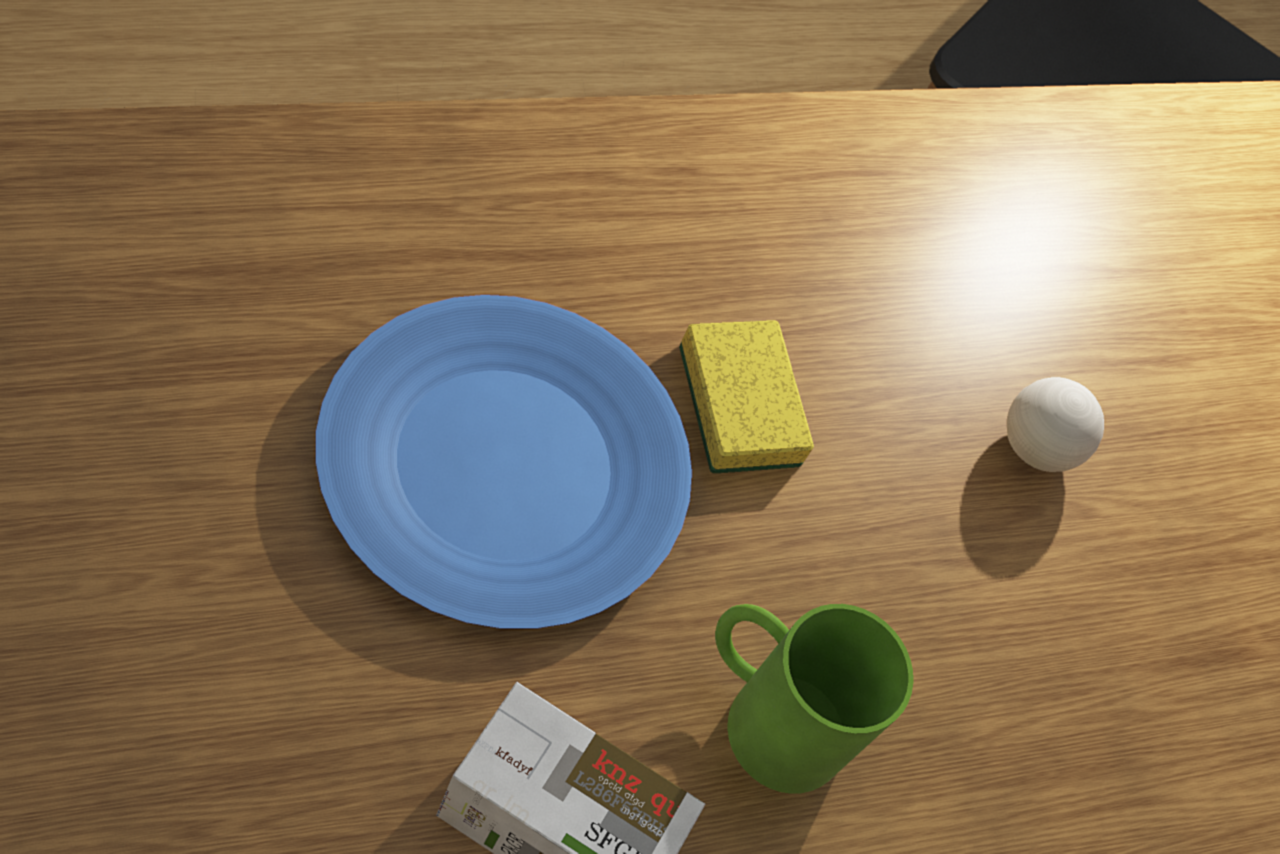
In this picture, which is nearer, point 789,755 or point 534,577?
point 789,755

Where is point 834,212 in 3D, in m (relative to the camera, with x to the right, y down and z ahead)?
(0.149, -0.165, 1.199)

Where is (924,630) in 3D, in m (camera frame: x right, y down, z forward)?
(0.188, 0.135, 1.034)

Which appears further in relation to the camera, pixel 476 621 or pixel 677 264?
pixel 677 264

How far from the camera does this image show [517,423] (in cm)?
103.6

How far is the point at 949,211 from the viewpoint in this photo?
1.227 meters

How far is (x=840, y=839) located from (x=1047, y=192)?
1.902 feet

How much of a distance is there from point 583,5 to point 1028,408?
1592 mm

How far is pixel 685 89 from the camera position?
244.6 cm

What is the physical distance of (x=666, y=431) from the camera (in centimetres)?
104.6

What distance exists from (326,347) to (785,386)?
311 millimetres

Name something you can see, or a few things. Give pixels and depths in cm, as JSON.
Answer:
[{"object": "mug", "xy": [829, 677], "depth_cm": 97.2}, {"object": "ball", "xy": [1055, 424], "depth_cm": 107.0}]

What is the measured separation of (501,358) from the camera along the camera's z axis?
3.461 ft

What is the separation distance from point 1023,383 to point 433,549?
466 mm

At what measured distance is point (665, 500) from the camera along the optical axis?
1.020m

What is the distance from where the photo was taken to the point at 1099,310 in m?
1.212

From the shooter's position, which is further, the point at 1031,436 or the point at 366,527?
the point at 1031,436

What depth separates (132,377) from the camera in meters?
0.992
